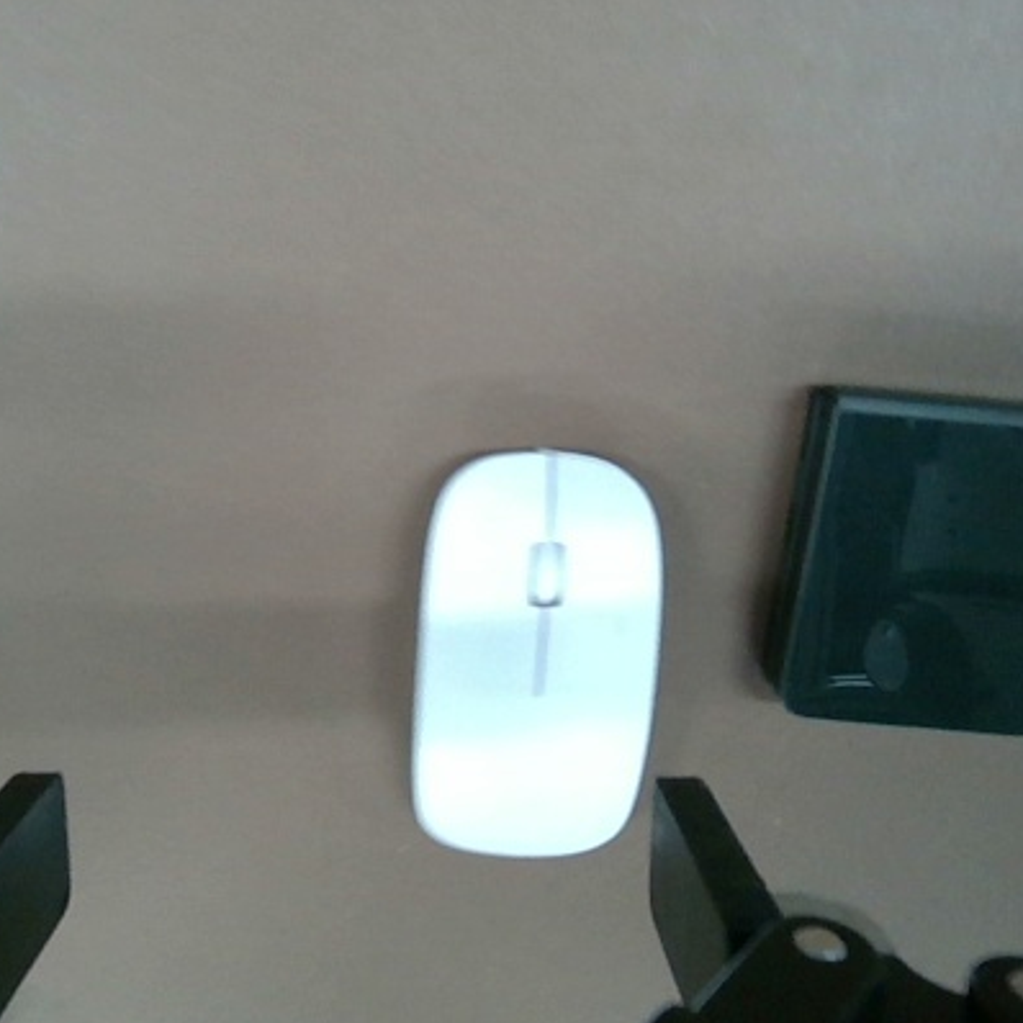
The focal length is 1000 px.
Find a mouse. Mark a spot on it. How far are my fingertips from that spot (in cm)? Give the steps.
Where the fingertips would meet: pixel (359, 835), depth ≈ 16.4 cm
Mouse: pixel (535, 672), depth ≈ 24.2 cm
Forward = object depth - fingertip depth = 24.2 - 16.4 = 7.8 cm
Right of the fingertips ≈ 3.8 cm
Down from the fingertips ≈ -1.0 cm
Total distance = sqrt(forward^2 + right^2 + down^2) = sqrt(7.8^2 + 3.8^2 + (-1.0)^2) = 8.7 cm
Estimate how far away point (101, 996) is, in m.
0.297
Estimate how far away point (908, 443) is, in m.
0.236
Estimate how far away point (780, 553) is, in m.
0.256
